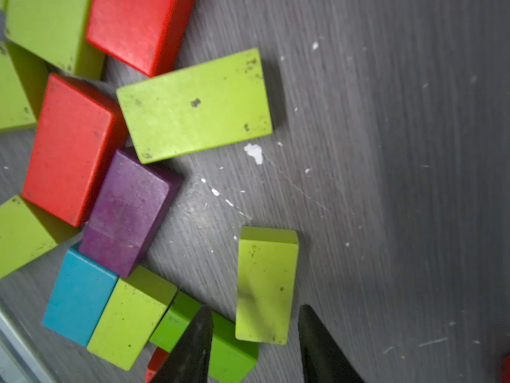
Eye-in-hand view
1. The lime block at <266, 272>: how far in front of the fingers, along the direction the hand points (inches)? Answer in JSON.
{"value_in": 0.7}
